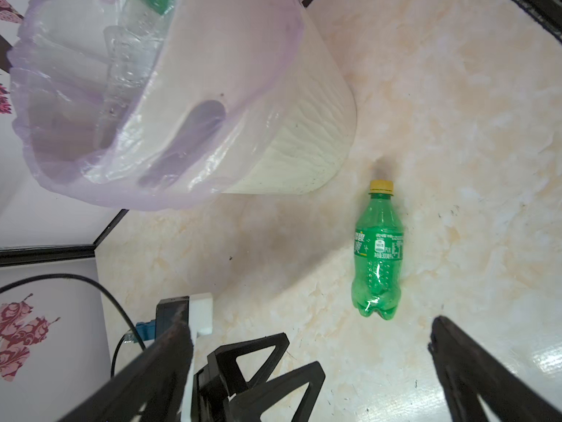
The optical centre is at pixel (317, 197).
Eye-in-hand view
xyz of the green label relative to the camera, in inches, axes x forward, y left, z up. (11.7, -3.1, -2.3)
